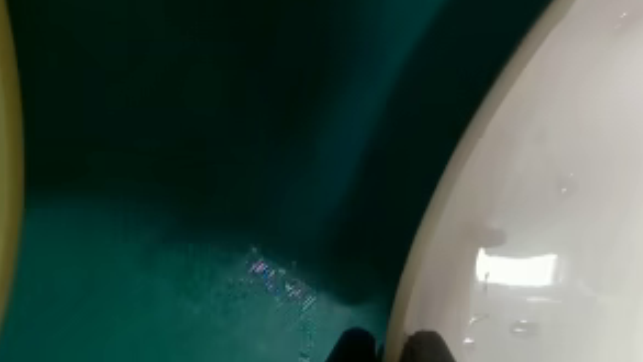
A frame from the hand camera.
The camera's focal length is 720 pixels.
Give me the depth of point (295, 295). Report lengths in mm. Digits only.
108

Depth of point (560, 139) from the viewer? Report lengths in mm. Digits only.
94

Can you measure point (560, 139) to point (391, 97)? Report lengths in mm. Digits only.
24

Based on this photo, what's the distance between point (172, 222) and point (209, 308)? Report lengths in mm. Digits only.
15

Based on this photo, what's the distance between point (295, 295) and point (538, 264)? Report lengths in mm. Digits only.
36

